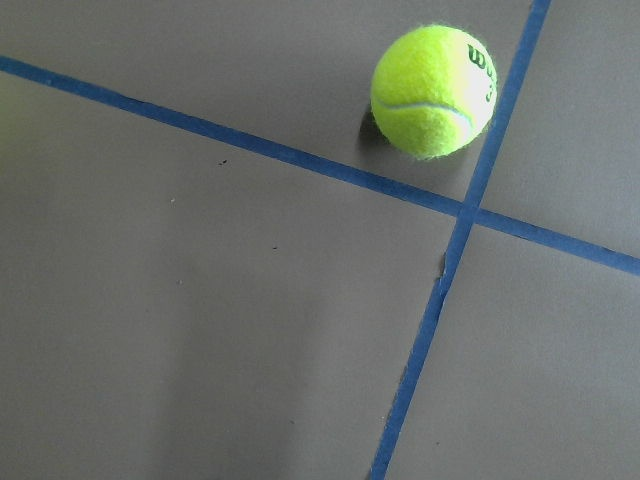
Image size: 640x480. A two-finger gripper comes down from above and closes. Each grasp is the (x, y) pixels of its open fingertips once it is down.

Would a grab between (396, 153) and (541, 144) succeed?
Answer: No

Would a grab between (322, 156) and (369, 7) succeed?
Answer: No

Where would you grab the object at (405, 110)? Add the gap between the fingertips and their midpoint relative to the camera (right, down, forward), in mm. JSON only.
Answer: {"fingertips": [[360, 58], [498, 138]], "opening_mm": 89, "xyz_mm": [60, -78, 258]}

